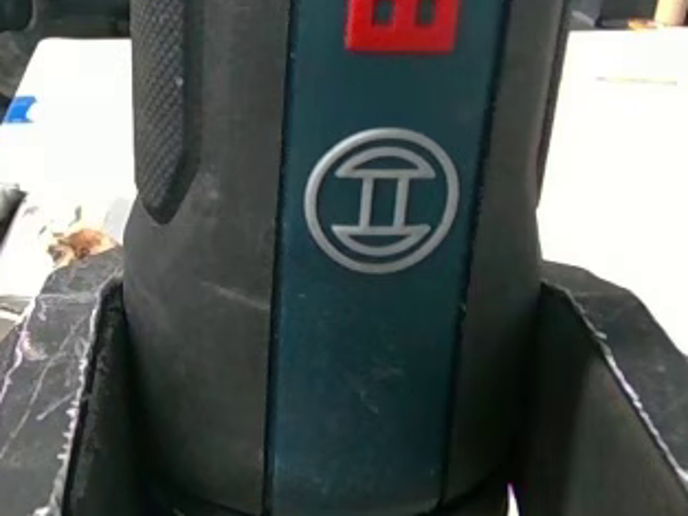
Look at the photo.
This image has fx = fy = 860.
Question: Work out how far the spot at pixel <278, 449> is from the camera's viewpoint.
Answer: 73 millimeters or so.

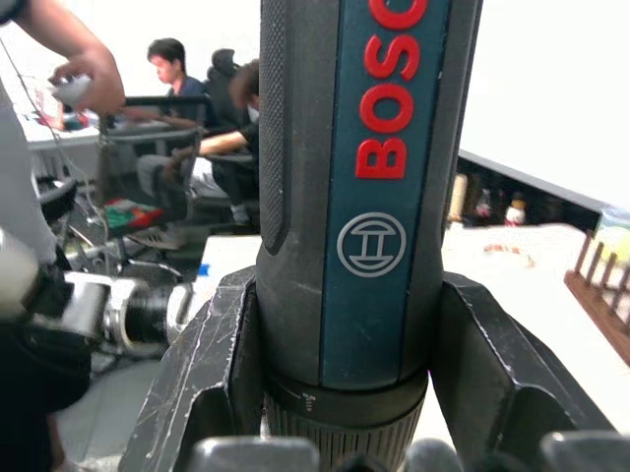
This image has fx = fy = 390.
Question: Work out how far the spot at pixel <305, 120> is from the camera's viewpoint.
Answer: 60 millimeters or so.

